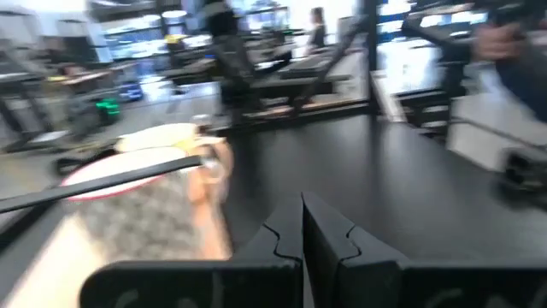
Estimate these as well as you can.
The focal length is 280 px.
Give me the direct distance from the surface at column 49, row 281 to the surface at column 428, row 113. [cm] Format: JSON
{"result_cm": 85.4}

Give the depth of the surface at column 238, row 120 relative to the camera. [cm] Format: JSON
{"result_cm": 73.6}

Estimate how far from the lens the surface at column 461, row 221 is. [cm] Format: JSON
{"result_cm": 31.6}

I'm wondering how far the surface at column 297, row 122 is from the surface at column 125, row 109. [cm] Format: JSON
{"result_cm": 478.2}

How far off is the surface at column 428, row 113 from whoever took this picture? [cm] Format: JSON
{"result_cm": 76.9}

